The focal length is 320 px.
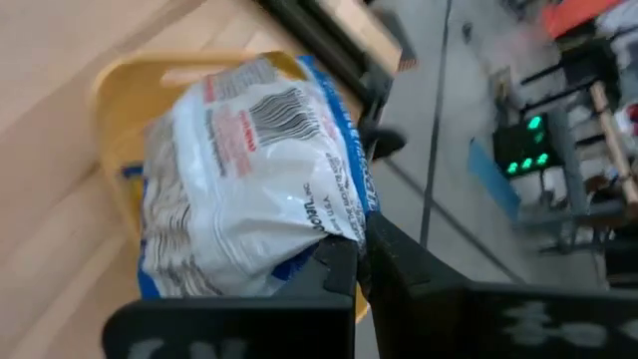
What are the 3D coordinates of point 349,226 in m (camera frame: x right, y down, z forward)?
(0.008, 0.013, 0.088)

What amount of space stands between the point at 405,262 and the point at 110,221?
21.3 centimetres

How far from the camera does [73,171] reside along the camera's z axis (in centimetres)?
20.8

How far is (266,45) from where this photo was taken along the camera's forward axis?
14.13 inches

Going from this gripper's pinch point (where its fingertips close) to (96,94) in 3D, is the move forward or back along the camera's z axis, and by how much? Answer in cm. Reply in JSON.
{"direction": "forward", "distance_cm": 5.7}

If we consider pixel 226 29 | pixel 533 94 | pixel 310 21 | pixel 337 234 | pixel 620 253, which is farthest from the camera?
pixel 533 94

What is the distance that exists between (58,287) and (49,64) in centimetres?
14.8

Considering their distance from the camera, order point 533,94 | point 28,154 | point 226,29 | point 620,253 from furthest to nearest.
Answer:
1. point 533,94
2. point 620,253
3. point 226,29
4. point 28,154

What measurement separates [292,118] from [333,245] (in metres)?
0.042

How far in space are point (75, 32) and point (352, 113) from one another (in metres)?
0.301

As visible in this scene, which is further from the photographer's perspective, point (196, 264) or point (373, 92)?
point (373, 92)

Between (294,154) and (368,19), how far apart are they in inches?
20.41

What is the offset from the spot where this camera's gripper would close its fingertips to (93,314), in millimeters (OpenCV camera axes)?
(-147, 62, 84)

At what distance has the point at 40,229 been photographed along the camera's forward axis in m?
0.189

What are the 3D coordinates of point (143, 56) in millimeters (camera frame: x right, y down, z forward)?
(-100, -71, 183)

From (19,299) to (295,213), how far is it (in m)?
0.189

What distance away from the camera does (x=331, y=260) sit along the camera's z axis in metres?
0.072

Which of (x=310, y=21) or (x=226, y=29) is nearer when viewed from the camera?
(x=226, y=29)

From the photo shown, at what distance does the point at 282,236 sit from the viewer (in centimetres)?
8.8

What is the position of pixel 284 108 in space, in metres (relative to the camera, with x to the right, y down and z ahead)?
(-0.011, -0.023, 0.102)

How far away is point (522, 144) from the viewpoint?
2.735 metres

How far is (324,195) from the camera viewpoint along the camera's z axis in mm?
90

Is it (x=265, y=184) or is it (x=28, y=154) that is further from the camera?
(x=28, y=154)

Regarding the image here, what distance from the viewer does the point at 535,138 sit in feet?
8.796

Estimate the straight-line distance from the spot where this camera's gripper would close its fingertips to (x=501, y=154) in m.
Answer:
3.155

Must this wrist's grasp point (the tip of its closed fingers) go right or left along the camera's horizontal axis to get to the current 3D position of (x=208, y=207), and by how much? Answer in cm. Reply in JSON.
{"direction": "left", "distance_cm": 4.3}

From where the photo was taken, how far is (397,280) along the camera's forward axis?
64 millimetres
